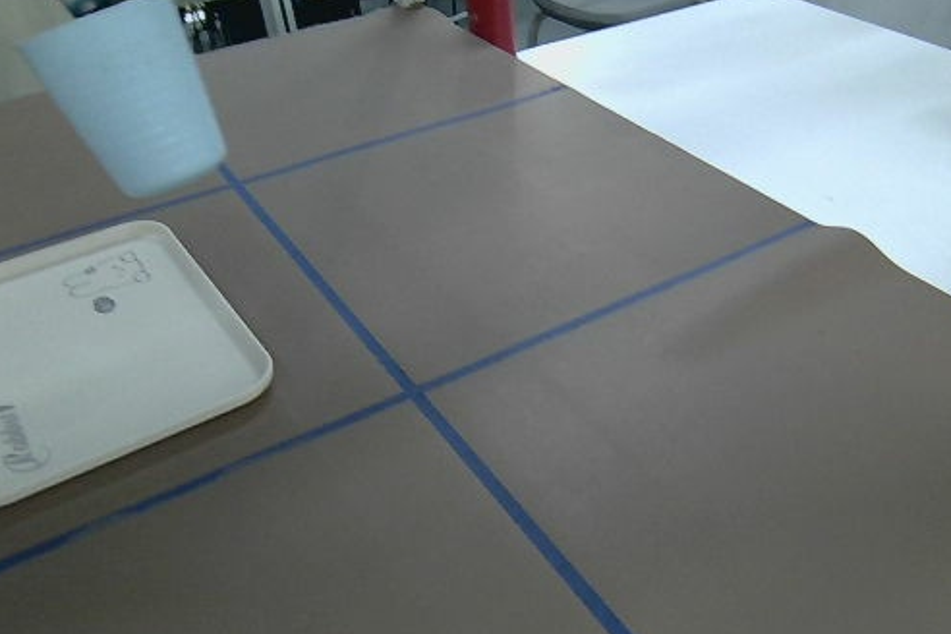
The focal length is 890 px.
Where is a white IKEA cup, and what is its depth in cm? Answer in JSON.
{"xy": [116, 66], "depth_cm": 51.5}
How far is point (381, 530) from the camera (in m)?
0.544
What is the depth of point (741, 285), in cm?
73.1
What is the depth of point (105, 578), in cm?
52.2
